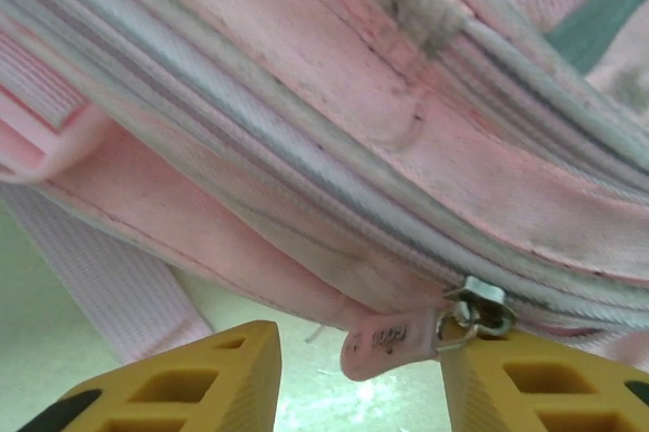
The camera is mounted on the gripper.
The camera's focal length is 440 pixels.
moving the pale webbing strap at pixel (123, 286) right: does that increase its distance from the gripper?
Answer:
no
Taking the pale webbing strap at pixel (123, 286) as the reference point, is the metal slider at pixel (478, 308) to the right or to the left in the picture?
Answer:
right
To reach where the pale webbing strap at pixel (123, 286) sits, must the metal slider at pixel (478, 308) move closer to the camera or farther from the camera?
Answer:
farther
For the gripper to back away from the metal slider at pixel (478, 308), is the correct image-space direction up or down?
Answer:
down
